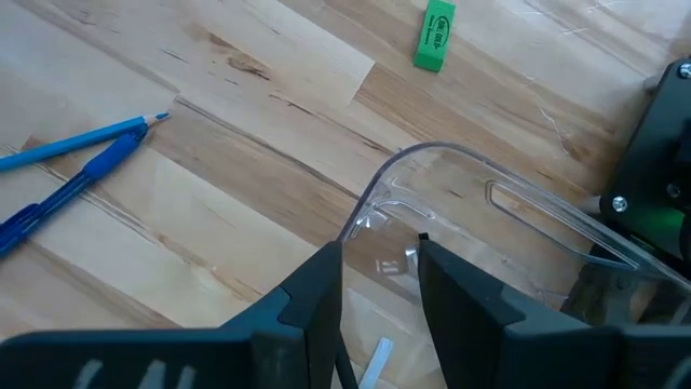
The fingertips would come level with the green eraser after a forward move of 17.5 cm.
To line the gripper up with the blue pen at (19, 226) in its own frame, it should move 21.7 cm left and 3.7 cm down.
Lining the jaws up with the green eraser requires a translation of 4.8 cm right and 7.7 cm up.
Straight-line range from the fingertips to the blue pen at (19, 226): 24.1 cm.
